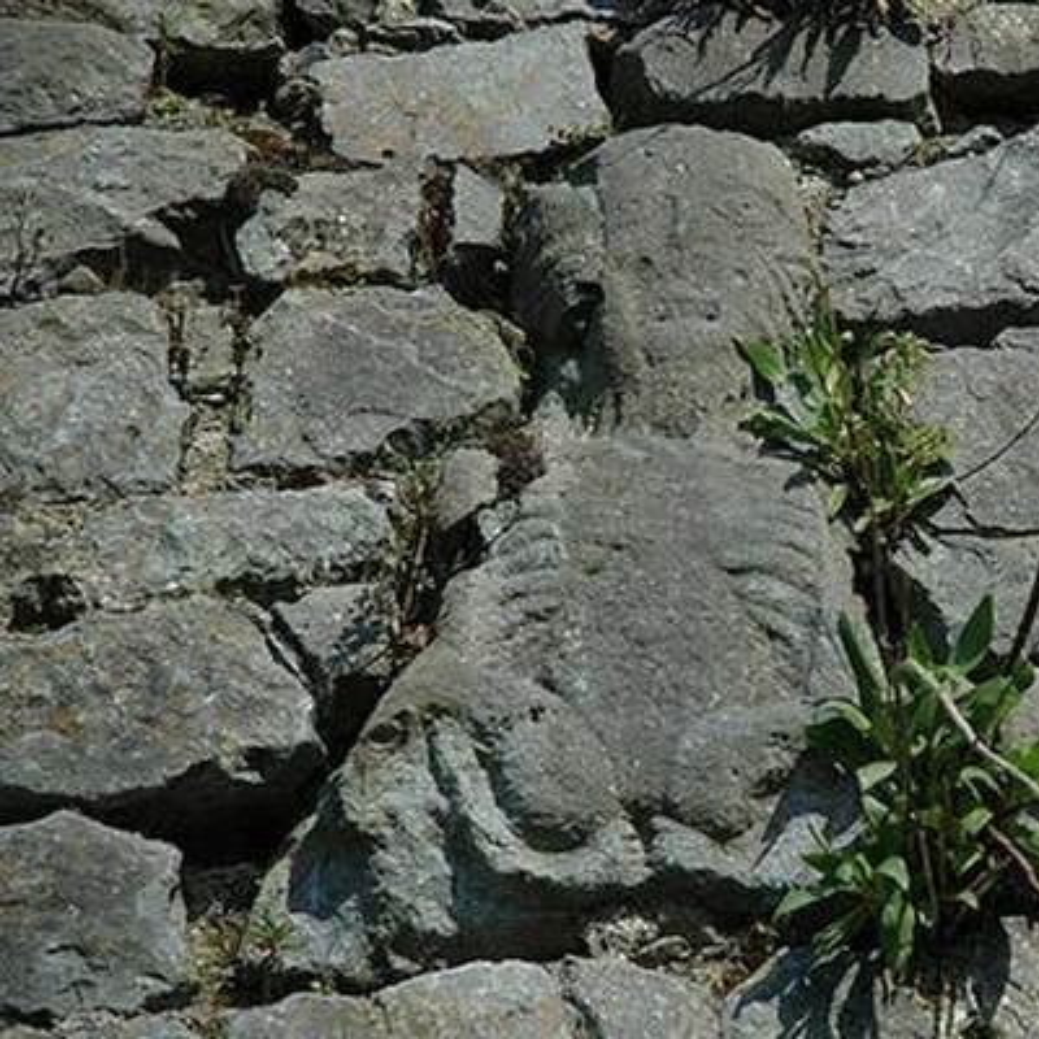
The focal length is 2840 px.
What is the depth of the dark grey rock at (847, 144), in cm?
435.9
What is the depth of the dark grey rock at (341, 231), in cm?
421.1
